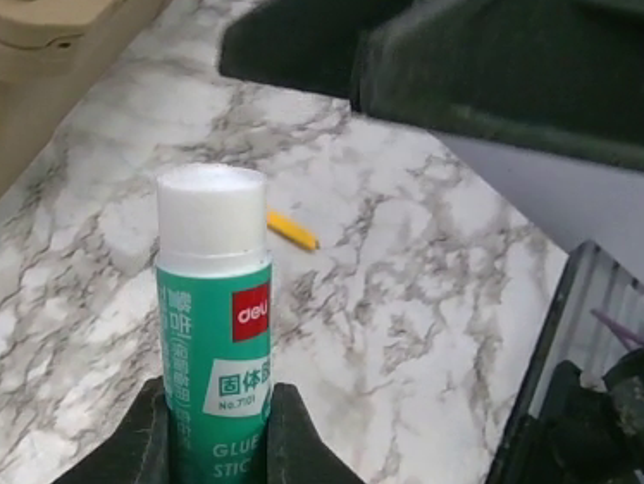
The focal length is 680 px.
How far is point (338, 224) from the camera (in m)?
0.606
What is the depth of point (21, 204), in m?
0.465
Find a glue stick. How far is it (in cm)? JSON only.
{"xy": [212, 205], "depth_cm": 10.2}
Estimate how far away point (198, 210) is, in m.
0.102
